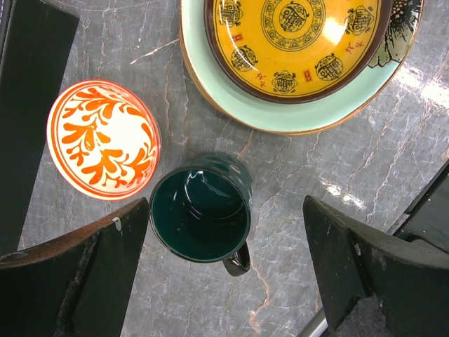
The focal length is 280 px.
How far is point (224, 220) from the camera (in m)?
0.309
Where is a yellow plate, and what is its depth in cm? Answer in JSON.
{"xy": [298, 42], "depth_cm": 24.2}
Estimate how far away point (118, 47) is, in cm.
29.1
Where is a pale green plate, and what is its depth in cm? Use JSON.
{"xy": [210, 85], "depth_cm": 25.4}
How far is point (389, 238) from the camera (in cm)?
9.0
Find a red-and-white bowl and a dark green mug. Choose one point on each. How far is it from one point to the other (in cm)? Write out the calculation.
Red-and-white bowl: at (103, 149), depth ≈ 30.3 cm
Dark green mug: at (199, 214), depth ≈ 31.4 cm
Difference across the image ≈ 12.9 cm
Depth difference = 31.4 − 30.3 = 1.1 cm
Total distance = √(difference across the image² + depth difference²) = √(12.9² + 1.1²) = 12.9 cm
